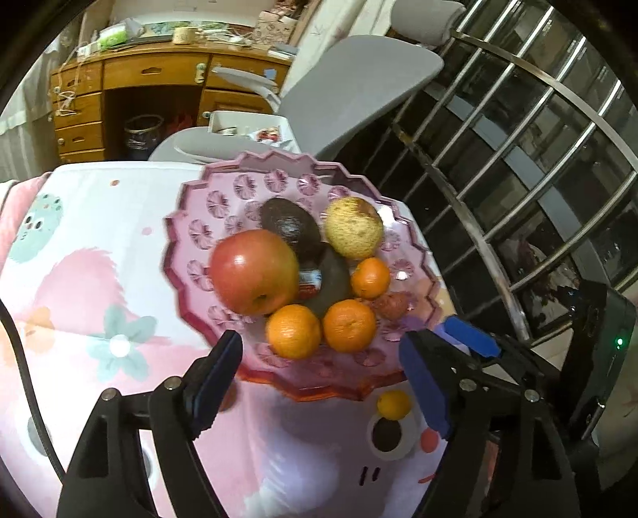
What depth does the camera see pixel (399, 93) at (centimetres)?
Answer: 32.9 centimetres
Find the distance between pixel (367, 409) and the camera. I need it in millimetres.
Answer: 214 millimetres
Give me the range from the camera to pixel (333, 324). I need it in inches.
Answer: 7.5 inches
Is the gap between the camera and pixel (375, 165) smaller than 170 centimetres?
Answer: yes
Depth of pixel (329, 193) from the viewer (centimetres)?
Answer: 30.5 centimetres
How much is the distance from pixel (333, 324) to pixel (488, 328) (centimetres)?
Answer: 39.2 centimetres
